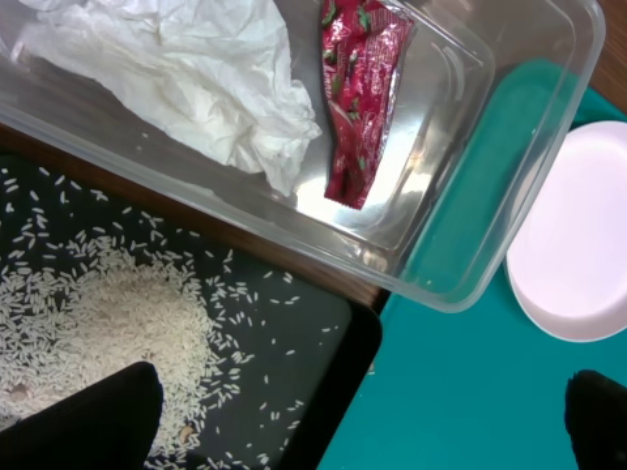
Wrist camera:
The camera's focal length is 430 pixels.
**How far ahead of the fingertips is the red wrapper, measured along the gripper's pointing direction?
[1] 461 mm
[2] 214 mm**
[2]

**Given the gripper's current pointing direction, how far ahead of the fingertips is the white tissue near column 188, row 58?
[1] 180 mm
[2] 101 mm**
[1]

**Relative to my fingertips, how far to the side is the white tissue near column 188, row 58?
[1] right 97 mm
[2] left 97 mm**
[2]

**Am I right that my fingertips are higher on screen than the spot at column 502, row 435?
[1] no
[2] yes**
[2]

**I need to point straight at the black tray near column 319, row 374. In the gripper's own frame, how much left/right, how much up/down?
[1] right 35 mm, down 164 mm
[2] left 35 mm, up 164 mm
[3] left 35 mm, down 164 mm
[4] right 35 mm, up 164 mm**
[3]

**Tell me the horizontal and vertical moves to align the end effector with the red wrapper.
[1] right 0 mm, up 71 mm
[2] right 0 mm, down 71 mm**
[1]

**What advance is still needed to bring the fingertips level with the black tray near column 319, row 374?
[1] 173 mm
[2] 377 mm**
[1]

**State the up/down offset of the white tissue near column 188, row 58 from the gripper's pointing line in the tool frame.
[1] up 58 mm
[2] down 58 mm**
[1]

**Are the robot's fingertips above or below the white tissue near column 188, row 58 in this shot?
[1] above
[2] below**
[2]

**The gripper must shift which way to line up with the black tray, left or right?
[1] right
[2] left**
[2]

